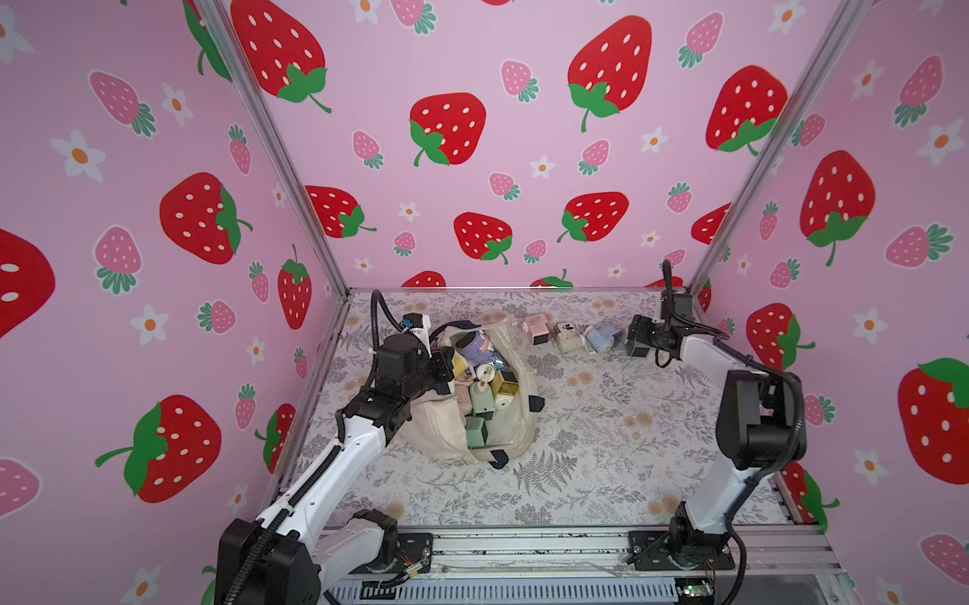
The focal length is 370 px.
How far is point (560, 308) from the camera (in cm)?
119.3
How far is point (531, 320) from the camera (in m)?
1.09
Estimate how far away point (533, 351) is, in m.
1.08
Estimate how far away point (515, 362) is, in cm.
87.2
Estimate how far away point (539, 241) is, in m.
1.14
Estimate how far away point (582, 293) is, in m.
1.23
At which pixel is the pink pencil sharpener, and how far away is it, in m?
(537, 323), 1.076 m
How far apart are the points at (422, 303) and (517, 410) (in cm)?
50.6
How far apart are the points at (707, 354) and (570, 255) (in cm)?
61.1
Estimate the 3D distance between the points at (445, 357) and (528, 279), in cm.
61.5
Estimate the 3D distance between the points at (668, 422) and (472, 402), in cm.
50.4
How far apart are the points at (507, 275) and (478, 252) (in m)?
0.13
